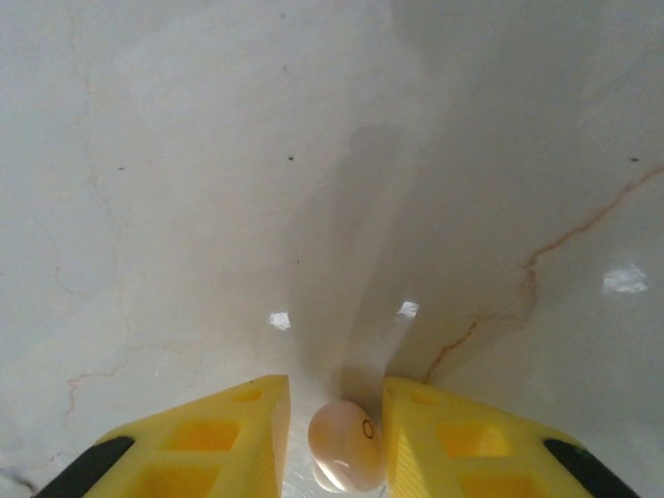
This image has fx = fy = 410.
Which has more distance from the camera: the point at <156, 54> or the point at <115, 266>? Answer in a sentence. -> Of the point at <115, 266> and the point at <156, 54>, the more distant from the viewpoint is the point at <115, 266>.
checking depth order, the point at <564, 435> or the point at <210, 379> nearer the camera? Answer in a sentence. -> In the depth comparison of the point at <564, 435> and the point at <210, 379>, the closer one is the point at <564, 435>.
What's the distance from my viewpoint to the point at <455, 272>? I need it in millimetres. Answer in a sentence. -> From the viewpoint of this photo, the point at <455, 272> is 73 millimeters away.
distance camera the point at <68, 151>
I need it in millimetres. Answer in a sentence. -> Looking through the camera, the point at <68, 151> is about 86 millimeters away.
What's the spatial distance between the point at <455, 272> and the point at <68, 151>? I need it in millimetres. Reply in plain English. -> Straight-line distance, the point at <455, 272> to the point at <68, 151>: 83 millimeters.
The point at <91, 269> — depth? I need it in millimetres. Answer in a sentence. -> The distance between the lens and the point at <91, 269> is 102 millimeters.
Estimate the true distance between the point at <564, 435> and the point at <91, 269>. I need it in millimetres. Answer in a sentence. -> The point at <91, 269> lies at a distance from the point at <564, 435> of about 107 millimeters.
